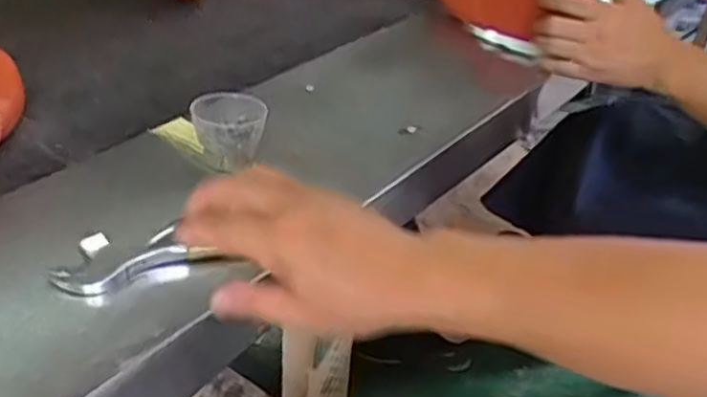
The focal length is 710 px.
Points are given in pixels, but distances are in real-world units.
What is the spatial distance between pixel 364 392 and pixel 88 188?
30.71 inches

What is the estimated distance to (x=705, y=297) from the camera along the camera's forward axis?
36.8cm

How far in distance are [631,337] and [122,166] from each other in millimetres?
420

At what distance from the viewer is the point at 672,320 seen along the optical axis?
368 mm

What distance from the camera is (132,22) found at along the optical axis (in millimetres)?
947

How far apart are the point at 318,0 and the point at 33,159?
0.573 meters

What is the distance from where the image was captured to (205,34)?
96.2 centimetres

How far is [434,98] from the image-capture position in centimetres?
93.8

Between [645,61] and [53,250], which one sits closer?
[53,250]

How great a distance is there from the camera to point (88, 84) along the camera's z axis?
0.805m

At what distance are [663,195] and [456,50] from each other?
355 millimetres

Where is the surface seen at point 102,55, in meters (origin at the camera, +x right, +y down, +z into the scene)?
(-0.304, -0.173, 0.860)

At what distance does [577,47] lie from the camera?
797 millimetres

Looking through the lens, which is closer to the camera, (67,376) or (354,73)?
(67,376)

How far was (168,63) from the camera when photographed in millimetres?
866

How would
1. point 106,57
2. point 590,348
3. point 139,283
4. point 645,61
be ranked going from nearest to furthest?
point 590,348
point 139,283
point 645,61
point 106,57

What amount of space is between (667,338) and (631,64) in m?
0.494

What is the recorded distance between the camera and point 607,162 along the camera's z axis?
3.159 ft

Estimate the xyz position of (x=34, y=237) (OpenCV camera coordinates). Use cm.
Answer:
(-23.5, 2.9, 51.6)

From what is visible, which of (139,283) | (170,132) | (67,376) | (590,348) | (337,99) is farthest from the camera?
(337,99)

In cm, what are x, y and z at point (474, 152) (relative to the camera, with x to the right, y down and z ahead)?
(13.6, -5.2, 80.8)

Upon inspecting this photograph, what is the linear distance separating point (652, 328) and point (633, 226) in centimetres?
71.6

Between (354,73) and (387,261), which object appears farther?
(354,73)
